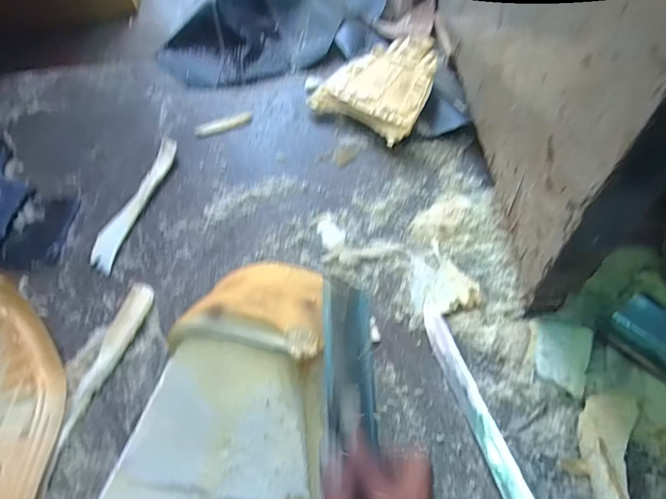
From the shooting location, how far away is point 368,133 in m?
0.692

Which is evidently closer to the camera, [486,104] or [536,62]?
[536,62]

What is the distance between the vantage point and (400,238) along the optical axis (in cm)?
60.3

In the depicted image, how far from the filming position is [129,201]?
0.665 metres

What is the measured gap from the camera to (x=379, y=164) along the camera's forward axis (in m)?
0.667

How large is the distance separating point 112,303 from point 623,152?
23.56 inches

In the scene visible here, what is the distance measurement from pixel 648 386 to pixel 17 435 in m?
0.711

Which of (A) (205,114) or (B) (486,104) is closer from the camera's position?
(B) (486,104)

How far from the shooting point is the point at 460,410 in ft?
1.612

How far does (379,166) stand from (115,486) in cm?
51.5

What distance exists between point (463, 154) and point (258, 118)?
1.136 feet

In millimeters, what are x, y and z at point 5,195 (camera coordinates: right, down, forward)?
(-508, -83, 665)

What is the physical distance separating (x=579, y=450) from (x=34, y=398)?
24.44 inches

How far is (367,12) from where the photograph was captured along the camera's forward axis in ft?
3.174

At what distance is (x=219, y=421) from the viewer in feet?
1.160

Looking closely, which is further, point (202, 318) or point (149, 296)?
point (149, 296)

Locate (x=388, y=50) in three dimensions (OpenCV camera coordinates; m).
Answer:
(0.091, -0.328, 0.707)

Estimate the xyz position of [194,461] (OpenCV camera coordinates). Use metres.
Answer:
(-0.113, 0.173, 0.350)

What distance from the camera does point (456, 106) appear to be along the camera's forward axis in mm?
696

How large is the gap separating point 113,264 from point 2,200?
22.4 centimetres

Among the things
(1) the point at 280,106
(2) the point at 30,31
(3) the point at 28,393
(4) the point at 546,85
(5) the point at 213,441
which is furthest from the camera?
(2) the point at 30,31

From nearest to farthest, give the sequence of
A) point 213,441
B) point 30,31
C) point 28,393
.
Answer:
point 213,441
point 28,393
point 30,31

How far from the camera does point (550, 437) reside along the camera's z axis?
0.469 meters
